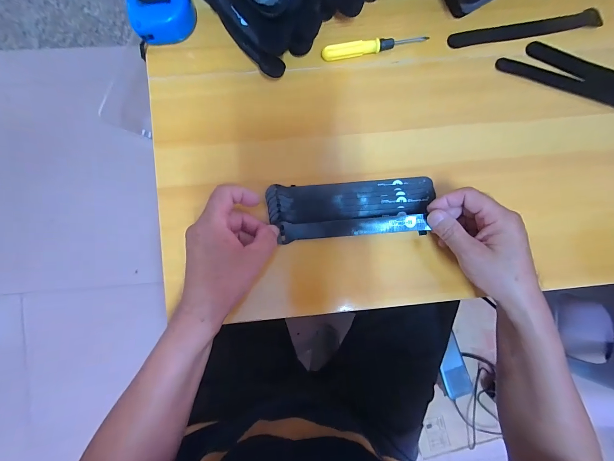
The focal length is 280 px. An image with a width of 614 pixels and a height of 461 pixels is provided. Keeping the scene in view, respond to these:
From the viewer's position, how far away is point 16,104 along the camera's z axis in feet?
2.832

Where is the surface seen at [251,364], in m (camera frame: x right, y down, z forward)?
(-0.089, 0.216, 0.464)

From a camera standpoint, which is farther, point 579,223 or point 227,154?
point 579,223

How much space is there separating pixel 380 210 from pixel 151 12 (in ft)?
1.114

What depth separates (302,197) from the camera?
343 millimetres

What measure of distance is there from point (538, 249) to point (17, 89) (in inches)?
55.70

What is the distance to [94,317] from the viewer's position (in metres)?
0.967

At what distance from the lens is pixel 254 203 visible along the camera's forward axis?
0.312 metres

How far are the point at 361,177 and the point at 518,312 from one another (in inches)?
8.43

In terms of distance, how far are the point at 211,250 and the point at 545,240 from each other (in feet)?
1.891

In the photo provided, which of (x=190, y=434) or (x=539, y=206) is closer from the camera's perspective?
(x=190, y=434)

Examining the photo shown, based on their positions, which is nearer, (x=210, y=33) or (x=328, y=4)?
(x=328, y=4)

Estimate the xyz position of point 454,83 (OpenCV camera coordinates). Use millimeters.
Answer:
(191, -191, 357)

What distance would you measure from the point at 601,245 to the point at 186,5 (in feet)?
2.106

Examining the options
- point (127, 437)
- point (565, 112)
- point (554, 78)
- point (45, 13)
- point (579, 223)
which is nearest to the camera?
point (127, 437)

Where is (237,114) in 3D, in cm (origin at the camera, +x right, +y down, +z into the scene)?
(-8.4, -14.0, 34.0)

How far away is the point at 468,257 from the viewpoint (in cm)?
27.7

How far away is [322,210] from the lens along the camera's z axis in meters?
0.347

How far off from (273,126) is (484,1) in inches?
11.56

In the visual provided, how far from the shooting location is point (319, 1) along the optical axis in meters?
0.296

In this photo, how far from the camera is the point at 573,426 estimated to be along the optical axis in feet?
0.918

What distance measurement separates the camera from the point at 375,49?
13.12 inches

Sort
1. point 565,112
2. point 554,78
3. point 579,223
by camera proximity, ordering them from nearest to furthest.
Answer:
point 554,78
point 565,112
point 579,223
